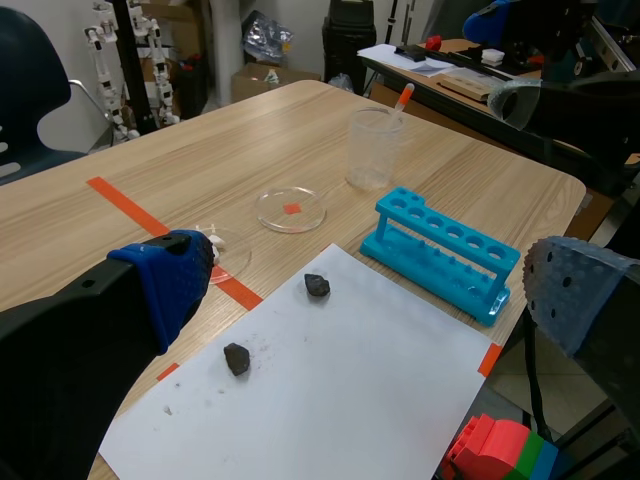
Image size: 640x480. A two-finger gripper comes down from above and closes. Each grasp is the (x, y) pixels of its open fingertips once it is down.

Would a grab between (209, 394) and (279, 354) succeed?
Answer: No

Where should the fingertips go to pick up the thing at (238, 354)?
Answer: [[212, 365], [262, 356]]

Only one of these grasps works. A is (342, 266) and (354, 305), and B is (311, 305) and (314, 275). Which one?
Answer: B

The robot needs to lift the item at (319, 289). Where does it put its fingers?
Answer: [[285, 285], [347, 295]]

